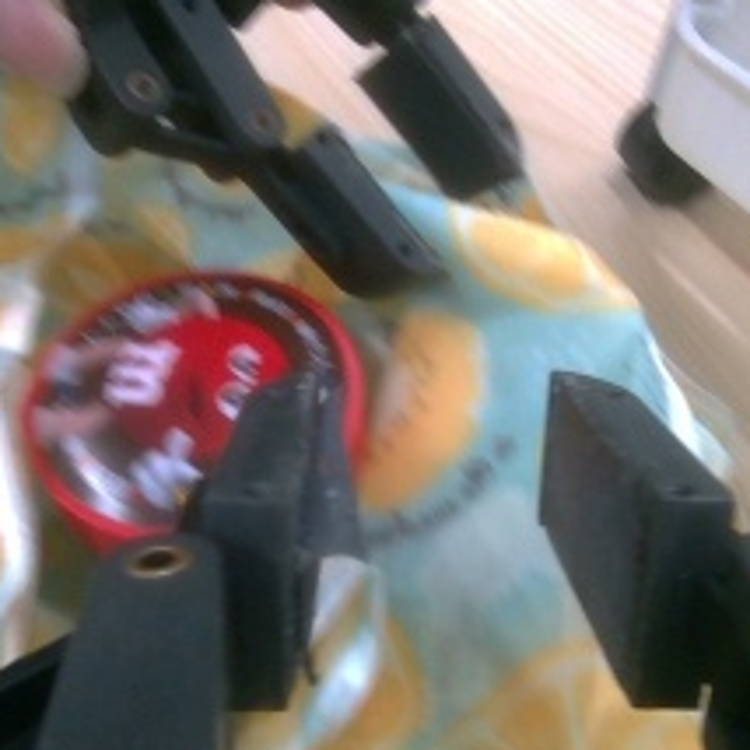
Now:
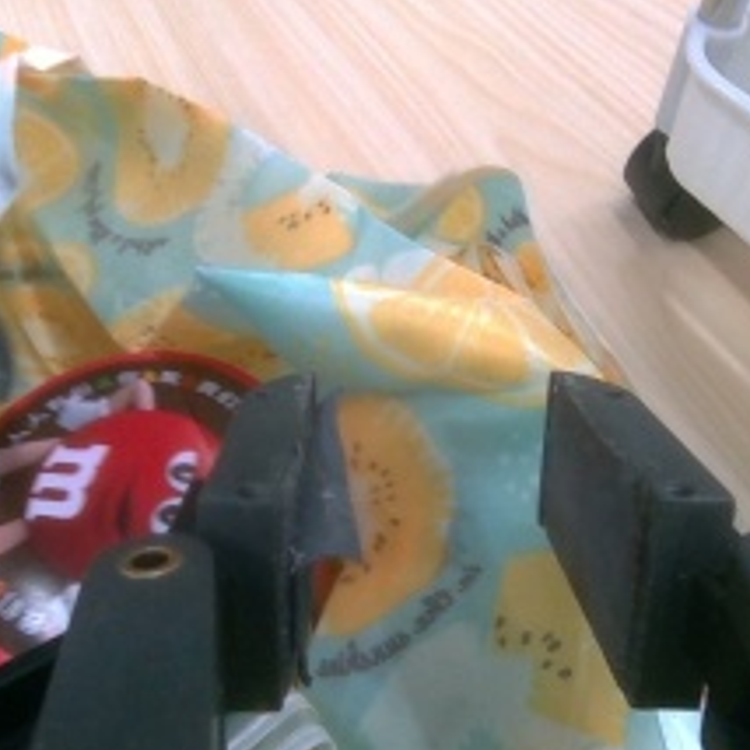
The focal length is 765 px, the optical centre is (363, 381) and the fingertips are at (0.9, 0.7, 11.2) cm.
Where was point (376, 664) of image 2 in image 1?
[426, 530]
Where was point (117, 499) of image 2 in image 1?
[187, 387]
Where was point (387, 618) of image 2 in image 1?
[427, 487]
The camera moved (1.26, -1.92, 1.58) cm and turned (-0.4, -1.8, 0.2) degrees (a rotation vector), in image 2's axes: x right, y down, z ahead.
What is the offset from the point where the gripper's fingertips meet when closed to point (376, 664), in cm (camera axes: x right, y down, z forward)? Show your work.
Same point in image 1: (426, 530)
Lens distortion: small
Without the rotation = (426, 530) rotated by (0.4, 1.8, -0.2) degrees = (451, 525)
Disparity in y = 525 - 664 = -139 px
Pixels from centre = 525 - 381 = 144 px
Depth = (focal length * move down - pixels from centre * move ahead) / disparity = (765 * (-1.92) - 144 * 1.58) / (-139) = (-1468.8 - 227.52) / (-139) = -1696.32 / (-139) = 12.2 cm
Right of the camera = (x - centre x) * depth / focal length = (376 - 363) * 12.2 / 765 = 0.2 cm
Down from the camera = (y - centre y) * depth / focal length = (664 - 381) * 12.2 / 765 = 4.5 cm
Offset = (right, down, depth) - fingertips = (0.2, 4.5, 12.2) - (0.9, 0.7, 11.2) = (-0.7, 3.8, 1.0) cm
Between the fingers? no
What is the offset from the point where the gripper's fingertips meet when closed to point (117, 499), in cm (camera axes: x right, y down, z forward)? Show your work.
Same point in image 1: (187, 387)
Lens distortion: small
Without the rotation = (187, 387) rotated by (0.4, 1.8, -0.2) degrees = (212, 382)
Disparity in y = 382 - 499 = -117 px
Pixels from centre = 382 - 381 = 1 px
Depth = (focal length * move down - pixels from centre * move ahead) / disparity = (765 * (-1.92) - 1 * 1.58) / (-117) = (-1468.8 - 1.58) / (-117) = -1470.38 / (-117) = 12.6 cm
Right of the camera = (x - centre x) * depth / focal length = (117 - 363) * 12.6 / 765 = -4.1 cm
Down from the camera = (y - centre y) * depth / focal length = (499 - 381) * 12.6 / 765 = 1.9 cm
Offset = (right, down, depth) - fingertips = (-4.1, 1.9, 12.6) - (0.9, 0.7, 11.2) = (-5.0, 1.2, 1.4) cm
Between the fingers? maybe
